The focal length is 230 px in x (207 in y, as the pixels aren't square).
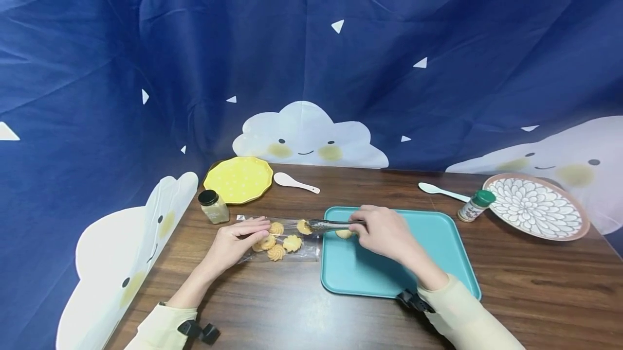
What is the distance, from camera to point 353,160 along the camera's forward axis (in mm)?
691

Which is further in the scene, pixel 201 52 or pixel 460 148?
pixel 460 148

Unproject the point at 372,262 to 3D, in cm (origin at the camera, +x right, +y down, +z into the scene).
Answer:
(14.2, 20.9, 50.0)

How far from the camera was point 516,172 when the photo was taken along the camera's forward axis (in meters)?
0.63

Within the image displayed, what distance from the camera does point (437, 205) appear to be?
0.61 meters

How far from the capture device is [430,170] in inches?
27.48

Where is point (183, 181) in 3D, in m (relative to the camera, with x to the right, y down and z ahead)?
(-0.320, 0.020, 0.610)

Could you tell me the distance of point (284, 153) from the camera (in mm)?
714

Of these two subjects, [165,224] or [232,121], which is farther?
[232,121]

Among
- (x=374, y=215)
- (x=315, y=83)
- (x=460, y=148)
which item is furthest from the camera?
(x=460, y=148)

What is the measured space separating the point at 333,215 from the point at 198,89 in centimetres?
46.2

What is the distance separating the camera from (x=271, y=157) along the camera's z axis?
73.9 centimetres

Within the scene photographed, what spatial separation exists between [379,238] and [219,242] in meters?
0.31

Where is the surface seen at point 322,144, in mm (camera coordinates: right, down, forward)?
(48, -94, 654)

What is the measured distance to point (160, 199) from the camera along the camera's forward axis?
1.611 ft

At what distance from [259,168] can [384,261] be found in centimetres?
45.5

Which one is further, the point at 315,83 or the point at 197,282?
the point at 315,83

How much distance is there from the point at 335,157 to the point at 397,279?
14.98 inches

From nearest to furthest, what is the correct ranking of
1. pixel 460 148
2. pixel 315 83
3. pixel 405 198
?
pixel 315 83 → pixel 460 148 → pixel 405 198

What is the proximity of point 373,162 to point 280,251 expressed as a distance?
379 millimetres

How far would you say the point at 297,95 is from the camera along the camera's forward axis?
53.3cm

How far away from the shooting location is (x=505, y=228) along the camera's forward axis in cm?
55.6

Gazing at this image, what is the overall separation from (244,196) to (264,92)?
31.5 cm
